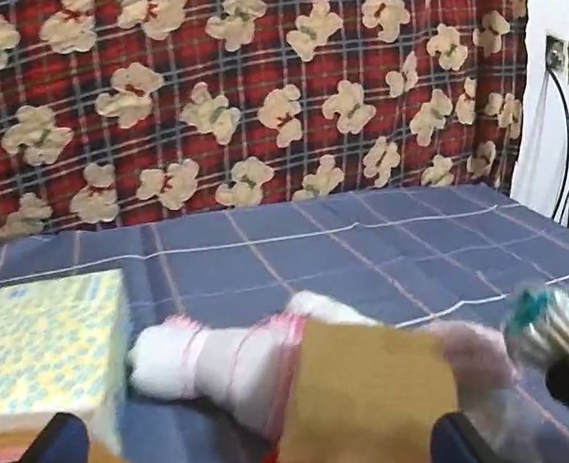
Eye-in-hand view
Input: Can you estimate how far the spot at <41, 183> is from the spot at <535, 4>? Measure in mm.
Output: 856mm
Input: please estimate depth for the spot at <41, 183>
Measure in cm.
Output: 43.0cm
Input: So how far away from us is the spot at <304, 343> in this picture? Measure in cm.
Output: 16.8cm
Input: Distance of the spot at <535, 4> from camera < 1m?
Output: Yes
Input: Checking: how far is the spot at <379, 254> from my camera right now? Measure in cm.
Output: 42.2cm
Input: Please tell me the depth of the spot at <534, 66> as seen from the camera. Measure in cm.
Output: 68.4cm
